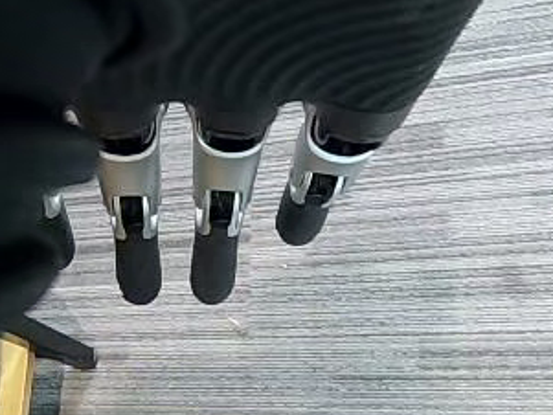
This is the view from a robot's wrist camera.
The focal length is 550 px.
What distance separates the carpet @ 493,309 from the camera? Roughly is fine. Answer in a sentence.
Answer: It's 56 cm away.
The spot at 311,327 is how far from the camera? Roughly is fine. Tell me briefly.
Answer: Approximately 57 cm.
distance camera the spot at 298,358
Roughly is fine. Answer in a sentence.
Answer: I'd say 56 cm.
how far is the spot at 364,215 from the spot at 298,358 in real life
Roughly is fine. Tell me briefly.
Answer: Straight line: 17 cm.
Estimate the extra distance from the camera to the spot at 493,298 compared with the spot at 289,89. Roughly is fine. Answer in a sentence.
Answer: I'd say 48 cm.
